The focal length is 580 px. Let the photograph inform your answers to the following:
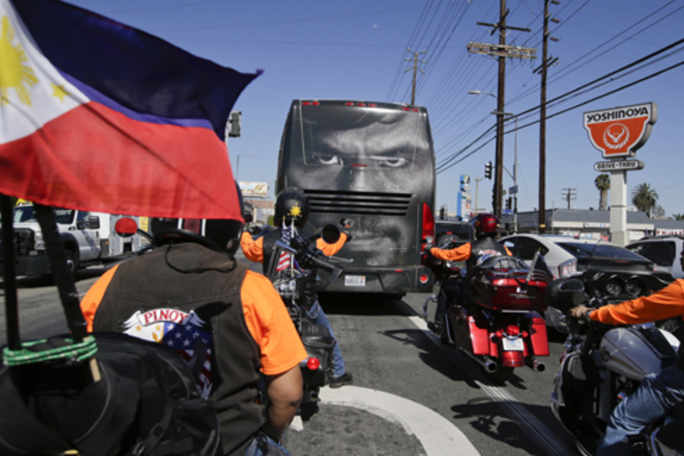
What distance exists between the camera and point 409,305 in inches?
449

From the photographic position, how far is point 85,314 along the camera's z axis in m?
2.02

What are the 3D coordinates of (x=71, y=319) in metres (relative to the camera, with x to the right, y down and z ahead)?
(-0.62, 0.21, 1.35)

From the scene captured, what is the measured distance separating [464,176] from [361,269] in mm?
38176

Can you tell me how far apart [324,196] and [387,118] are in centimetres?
178

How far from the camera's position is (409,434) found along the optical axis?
4.35 m

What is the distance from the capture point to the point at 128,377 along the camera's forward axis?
4.72ft

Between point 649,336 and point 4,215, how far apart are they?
339 cm

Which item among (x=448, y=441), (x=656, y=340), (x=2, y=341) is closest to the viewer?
(x=656, y=340)

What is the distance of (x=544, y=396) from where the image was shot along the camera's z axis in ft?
17.5

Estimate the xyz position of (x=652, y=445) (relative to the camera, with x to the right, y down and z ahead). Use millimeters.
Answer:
(1550, 1083, 2809)

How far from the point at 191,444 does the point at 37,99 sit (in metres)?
0.95

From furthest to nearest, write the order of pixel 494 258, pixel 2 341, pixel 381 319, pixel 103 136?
pixel 381 319
pixel 2 341
pixel 494 258
pixel 103 136

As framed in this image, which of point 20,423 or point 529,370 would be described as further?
point 529,370

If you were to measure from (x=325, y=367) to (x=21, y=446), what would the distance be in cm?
326

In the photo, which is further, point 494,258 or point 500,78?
point 500,78

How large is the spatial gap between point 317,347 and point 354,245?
5.30m

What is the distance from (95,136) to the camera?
1591mm

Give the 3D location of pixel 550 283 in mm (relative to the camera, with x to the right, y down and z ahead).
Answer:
(1392, 367, 3785)

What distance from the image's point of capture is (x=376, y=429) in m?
4.44

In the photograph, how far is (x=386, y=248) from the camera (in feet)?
31.8

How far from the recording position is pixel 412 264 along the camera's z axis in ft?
31.9
